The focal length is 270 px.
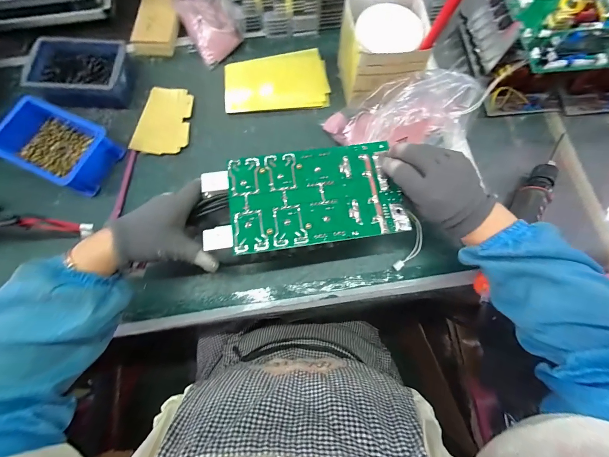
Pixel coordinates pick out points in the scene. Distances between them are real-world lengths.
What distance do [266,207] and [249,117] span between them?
0.218m

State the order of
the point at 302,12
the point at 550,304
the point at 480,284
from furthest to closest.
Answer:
1. the point at 302,12
2. the point at 480,284
3. the point at 550,304

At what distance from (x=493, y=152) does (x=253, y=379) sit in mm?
492

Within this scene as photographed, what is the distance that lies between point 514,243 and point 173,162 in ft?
1.570

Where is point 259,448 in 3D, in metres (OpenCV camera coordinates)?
(-0.036, 0.175, 0.217)

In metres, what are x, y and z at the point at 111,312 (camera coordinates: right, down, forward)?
(-0.203, 0.089, 0.286)

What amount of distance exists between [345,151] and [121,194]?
0.347 m

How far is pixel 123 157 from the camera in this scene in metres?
0.438

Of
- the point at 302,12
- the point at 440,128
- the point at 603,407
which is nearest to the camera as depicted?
the point at 603,407

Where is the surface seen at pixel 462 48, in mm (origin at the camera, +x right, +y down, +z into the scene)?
(299, -340, 515)

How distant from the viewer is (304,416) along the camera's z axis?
0.804ft

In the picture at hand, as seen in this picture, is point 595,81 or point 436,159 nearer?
point 436,159

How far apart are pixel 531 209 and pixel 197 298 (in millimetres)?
487

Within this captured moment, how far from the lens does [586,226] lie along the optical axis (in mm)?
419

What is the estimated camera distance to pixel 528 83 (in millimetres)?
453

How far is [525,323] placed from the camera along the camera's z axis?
0.285 metres

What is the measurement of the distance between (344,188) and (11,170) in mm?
530

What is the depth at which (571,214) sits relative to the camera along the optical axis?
0.437 metres

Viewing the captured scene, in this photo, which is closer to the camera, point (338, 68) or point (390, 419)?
point (390, 419)

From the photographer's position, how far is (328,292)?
38.7 centimetres

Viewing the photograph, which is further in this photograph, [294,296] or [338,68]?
[338,68]

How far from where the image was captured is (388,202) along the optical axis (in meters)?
0.332

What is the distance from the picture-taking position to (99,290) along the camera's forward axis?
11.16 inches
